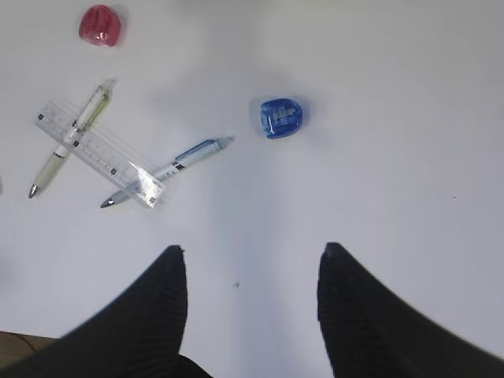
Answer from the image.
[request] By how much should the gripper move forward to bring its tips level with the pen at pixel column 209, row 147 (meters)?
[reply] 0.264 m.
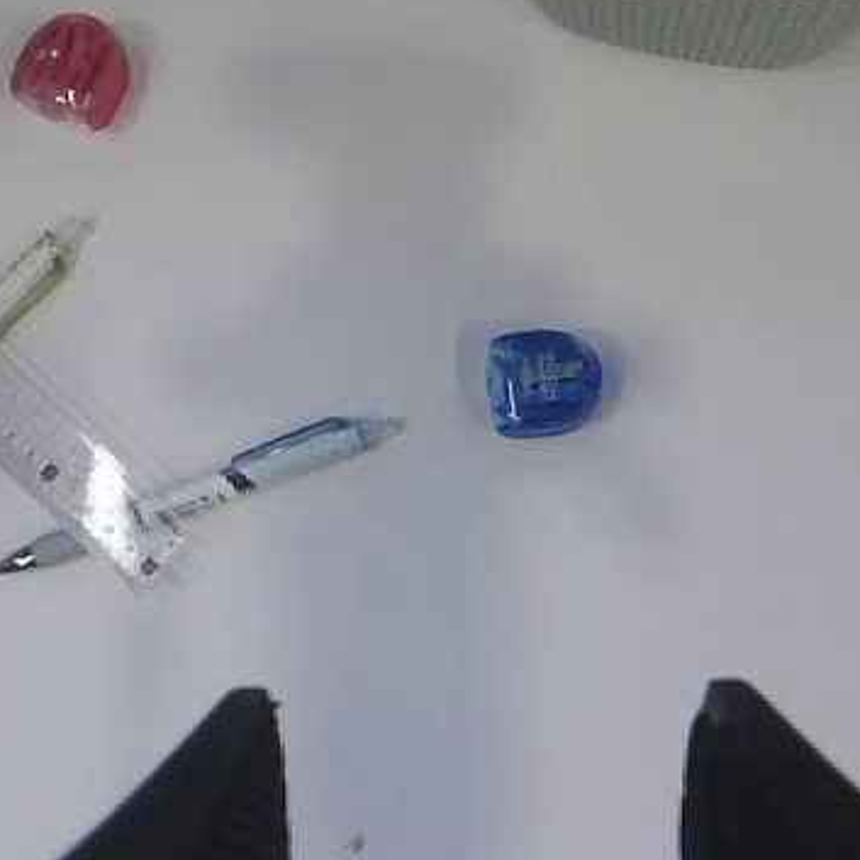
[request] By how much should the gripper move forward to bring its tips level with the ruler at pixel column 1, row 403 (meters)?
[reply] 0.314 m.
